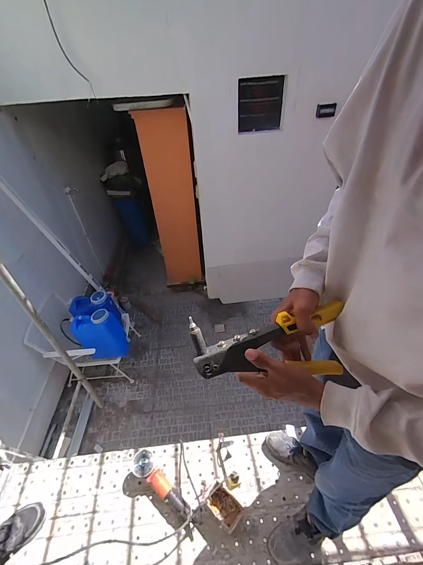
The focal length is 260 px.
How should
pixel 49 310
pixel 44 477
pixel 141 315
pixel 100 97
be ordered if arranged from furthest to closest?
pixel 141 315 > pixel 49 310 > pixel 100 97 > pixel 44 477

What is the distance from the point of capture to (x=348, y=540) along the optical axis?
2.940 ft

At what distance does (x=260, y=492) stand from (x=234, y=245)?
1.96 metres

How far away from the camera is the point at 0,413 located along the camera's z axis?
1609 mm

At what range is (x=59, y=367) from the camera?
214.6 cm

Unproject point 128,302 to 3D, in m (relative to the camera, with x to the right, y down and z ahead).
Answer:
(-0.901, 0.215, 2.818)

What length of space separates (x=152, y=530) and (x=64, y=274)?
78.66 inches

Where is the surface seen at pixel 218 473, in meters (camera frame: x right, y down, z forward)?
(0.030, 0.773, 1.054)

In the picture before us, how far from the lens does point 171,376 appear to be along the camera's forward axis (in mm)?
2287

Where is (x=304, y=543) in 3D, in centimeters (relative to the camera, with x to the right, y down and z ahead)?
(30.7, 86.2, 85.9)

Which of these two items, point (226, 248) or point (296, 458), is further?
point (226, 248)

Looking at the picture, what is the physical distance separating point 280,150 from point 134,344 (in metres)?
2.10

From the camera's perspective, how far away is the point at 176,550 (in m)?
0.90

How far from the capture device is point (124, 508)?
3.261 ft

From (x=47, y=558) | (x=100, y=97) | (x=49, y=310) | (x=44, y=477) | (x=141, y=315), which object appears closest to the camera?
(x=47, y=558)

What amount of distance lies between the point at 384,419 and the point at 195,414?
6.353 feet

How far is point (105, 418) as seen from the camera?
2022 millimetres

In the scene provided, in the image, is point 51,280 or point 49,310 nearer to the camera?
point 49,310

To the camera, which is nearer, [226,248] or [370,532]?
[370,532]

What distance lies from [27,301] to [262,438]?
51.27 inches

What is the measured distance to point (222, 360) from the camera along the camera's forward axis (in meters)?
0.39

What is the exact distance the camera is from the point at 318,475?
2.264ft

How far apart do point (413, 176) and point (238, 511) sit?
1.18 metres
